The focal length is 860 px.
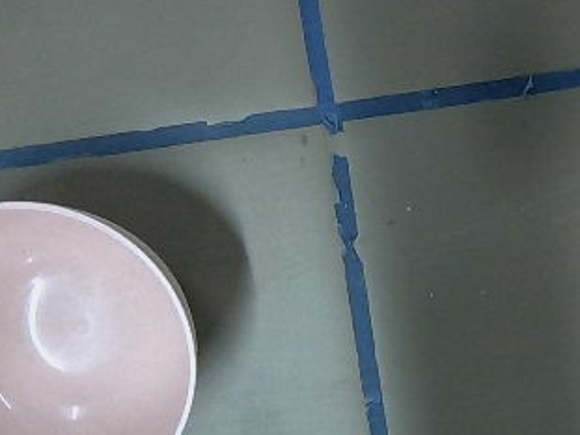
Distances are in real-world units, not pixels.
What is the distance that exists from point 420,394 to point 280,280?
0.098 meters

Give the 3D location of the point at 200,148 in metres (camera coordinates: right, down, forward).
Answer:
(-0.045, -0.035, 0.455)

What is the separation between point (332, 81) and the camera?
0.443 m

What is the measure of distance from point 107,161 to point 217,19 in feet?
0.302

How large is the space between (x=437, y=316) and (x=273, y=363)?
0.301 feet

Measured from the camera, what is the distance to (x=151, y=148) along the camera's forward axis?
18.02 inches

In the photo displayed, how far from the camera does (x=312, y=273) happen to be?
0.459m

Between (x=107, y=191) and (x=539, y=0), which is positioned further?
(x=107, y=191)

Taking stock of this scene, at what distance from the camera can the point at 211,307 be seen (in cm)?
46.8

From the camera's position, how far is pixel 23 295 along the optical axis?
1.518 ft

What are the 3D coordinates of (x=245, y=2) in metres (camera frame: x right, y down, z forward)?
(-0.022, -0.108, 0.441)

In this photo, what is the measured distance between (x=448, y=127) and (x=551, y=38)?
0.069m

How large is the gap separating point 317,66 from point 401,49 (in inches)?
1.72

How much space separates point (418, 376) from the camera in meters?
0.462

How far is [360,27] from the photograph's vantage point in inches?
17.22

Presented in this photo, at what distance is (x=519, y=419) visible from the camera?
18.11 inches

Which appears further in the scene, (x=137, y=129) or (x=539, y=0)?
(x=137, y=129)

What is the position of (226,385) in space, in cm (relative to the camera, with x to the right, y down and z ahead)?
(-3.4, 9.1, 47.3)

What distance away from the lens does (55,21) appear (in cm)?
45.2

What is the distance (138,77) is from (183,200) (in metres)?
0.066
